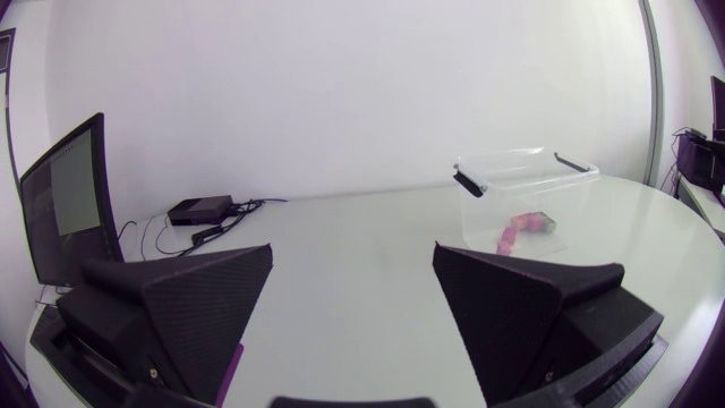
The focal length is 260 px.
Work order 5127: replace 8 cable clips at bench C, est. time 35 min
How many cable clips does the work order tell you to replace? The work order says to replace 8 cable clips.
How far off is the spot at (309, 75) from whoever took this picture (centimetres)? Tell me briefly. 71.0 cm, roughly.
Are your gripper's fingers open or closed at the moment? They are open, with a wide gap between them.
What is the direct line distance between the spot at (155, 169) and the container at (523, 186) (centimetres)? Answer in a sentence. It comes to 122.9 cm.
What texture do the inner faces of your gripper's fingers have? Fine ridges
what is distance between the spot at (382, 100) and the spot at (322, 359)
(in centimetres) Tell me briefly. ~66.6 cm
More than 20 cm between the camera and the container at (523, 186)? yes
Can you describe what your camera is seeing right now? I see a white table against a white wall, with a clear plastic bin holding something pink and green on the right, a monitor and a small black box with cables on the left, and my two black gripper fingers in front.
